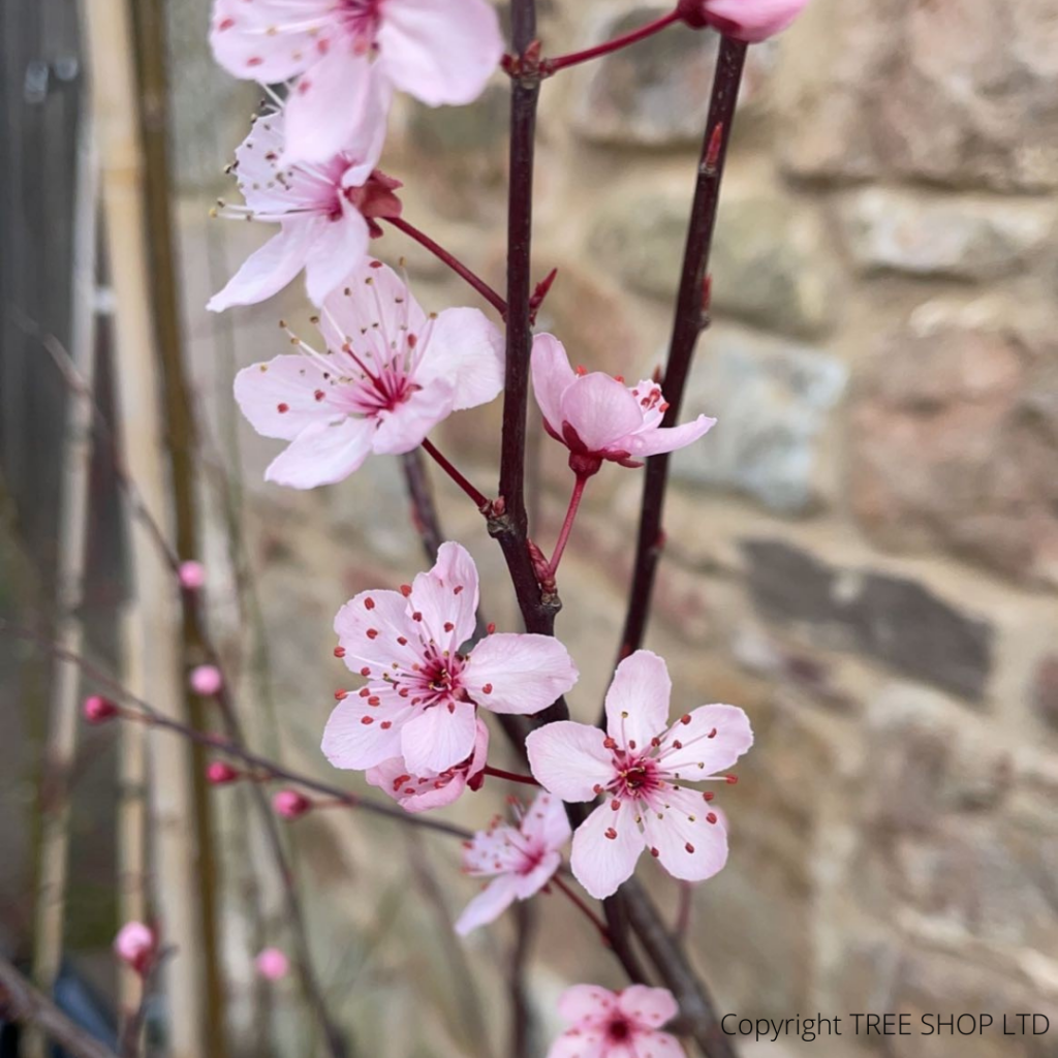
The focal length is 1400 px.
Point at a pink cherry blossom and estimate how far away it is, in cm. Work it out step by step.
Location: (368, 380)
Opposite edges: (260, 433), (487, 318)
Size in pixels = √((487 − 260)² + (433 − 318)²) = 254 px
True size ≈ 2.5 cm
Depth = focal length × true size ÷ size in pixels = 1400 × 2.5 ÷ 254 = 13.8 cm
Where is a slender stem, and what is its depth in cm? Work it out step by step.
Location: (685, 328)
Opposite edges: (621, 656), (733, 42)
Size in pixels = √((733 − 621)² + (656 − 42)²) = 624 px
True size ≈ 6.6 cm
Depth = focal length × true size ÷ size in pixels = 1400 × 6.6 ÷ 624 = 14.8 cm
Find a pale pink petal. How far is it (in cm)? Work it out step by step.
Location: (332, 105)
Opposite edges: (301, 162), (361, 55)
Size in pixels = √((361 − 301)² + (162 − 55)²) = 123 px
True size ≈ 1.0 cm
Depth = focal length × true size ÷ size in pixels = 1400 × 1.0 ÷ 123 = 11.4 cm
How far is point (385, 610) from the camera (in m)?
0.138
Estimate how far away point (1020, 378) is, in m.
0.221
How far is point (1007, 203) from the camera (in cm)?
21.6
